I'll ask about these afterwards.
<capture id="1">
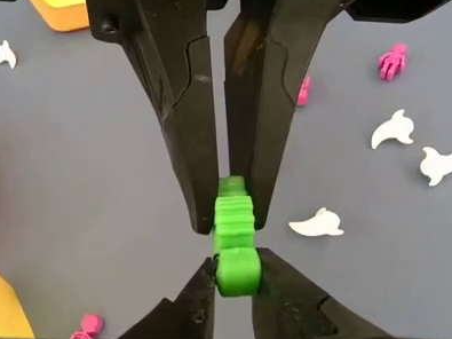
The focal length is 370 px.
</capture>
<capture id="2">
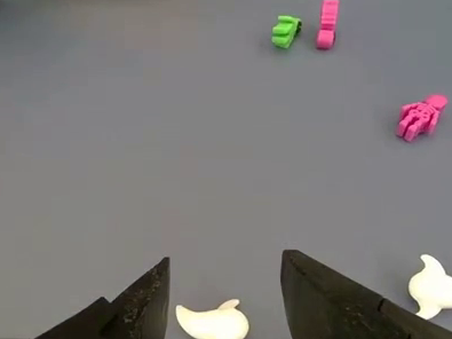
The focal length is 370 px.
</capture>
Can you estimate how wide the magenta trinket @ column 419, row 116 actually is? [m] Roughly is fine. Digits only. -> 0.02
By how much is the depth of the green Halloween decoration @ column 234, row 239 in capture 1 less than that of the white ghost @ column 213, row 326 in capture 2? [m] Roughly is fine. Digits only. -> 0.05
